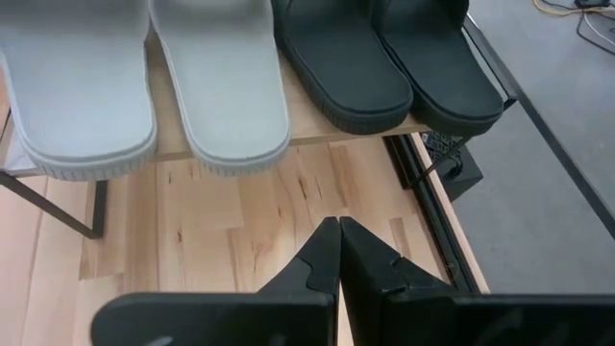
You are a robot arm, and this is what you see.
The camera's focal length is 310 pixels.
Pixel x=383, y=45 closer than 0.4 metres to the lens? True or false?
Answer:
true
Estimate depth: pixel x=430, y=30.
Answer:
0.305 metres or so.
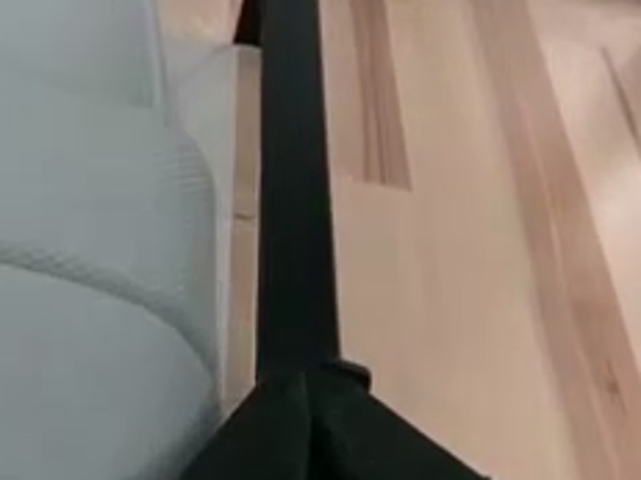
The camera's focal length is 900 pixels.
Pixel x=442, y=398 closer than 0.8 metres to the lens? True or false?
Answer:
true
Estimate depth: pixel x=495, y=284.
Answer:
0.414 metres or so.
